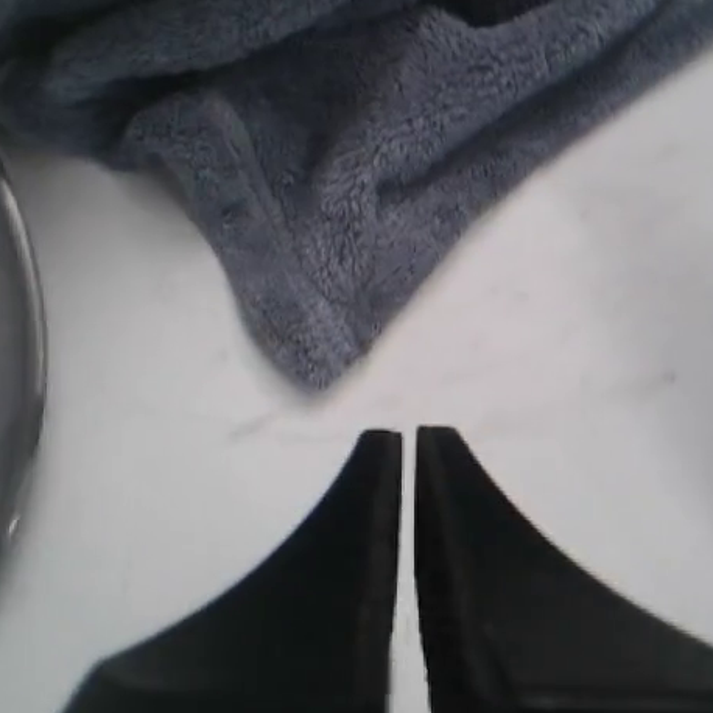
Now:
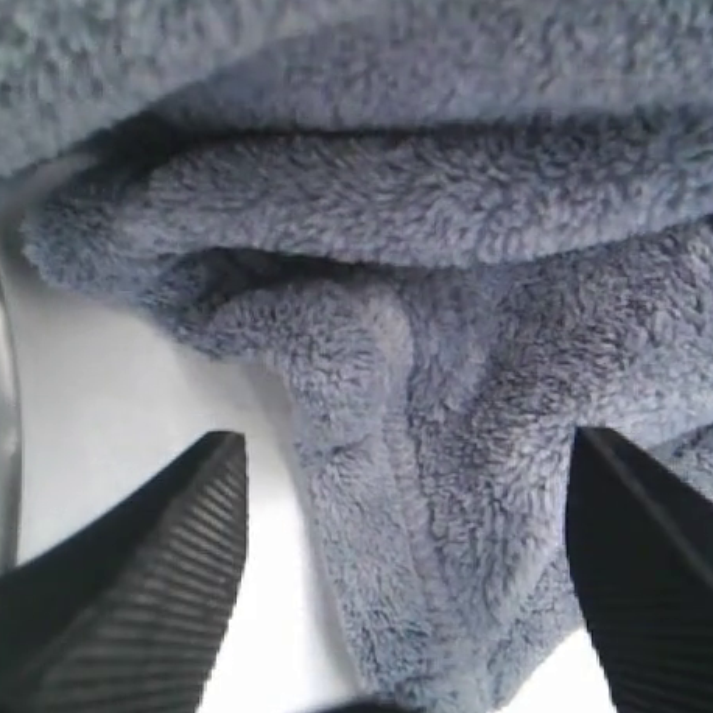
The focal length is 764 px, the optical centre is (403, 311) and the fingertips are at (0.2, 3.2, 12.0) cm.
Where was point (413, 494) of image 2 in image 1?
[284, 232]
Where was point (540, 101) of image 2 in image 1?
out of view
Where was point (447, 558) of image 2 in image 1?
[304, 258]
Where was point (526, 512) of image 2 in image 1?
[342, 215]
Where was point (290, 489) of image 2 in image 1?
[208, 248]
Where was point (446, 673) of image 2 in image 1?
[317, 324]
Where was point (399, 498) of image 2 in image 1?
[275, 237]
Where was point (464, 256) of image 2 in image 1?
[237, 47]
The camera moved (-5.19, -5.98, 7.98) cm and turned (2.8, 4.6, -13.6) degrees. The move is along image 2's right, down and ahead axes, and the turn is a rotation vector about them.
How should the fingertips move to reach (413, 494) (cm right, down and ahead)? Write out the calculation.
Same point in image 1: (284, 232)
Lens distortion: small
Corrected for the turn = (284, 232) rotated by (-2.8, -4.6, 13.6) degrees = (239, 235)
Disparity in y = 235 - 494 = -259 px
Pixels from centre = 235 - 311 = -76 px
Depth = (focal length × move down - pixels from centre × move ahead) / disparity = (764 × (-5.98) - (-76) × 7.98) / (-259) = (-4568.72 - (-606.48)) / (-259) = -3962.24 / (-259) = 15.3 cm
Right of the camera = (x - centre x) × depth / focal length = (413 - 403) × 15.3 / 764 = 0.2 cm
Down from the camera = (y - centre y) × depth / focal length = (494 - 311) × 15.3 / 764 = 3.7 cm
Offset = (right, down, depth) - fingertips = (0.2, 3.7, 15.3) - (0.2, 3.2, 12.0) = (0.0, 0.5, 3.3) cm
If I closed now, would that point be between the fingertips? no
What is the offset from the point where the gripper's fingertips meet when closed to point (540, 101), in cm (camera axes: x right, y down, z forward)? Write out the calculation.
Same point in image 1: out of view, so can't triangulate
Depth by eye ≈ 10.4 cm
Right of the camera = (x - centre x) × depth / focal length = (540 - 403) × 10.4 / 764 = 1.9 cm
Down from the camera = (y - centre y) × depth / focal length = (101 - 311) × 10.4 / 764 = -2.9 cm
Offset = (right, down, depth) - fingertips = (1.9, -2.9, 10.4) - (0.2, 3.2, 12.0) = (1.7, -6.1, -1.6) cm
If I closed now, would that point be between the fingertips? no
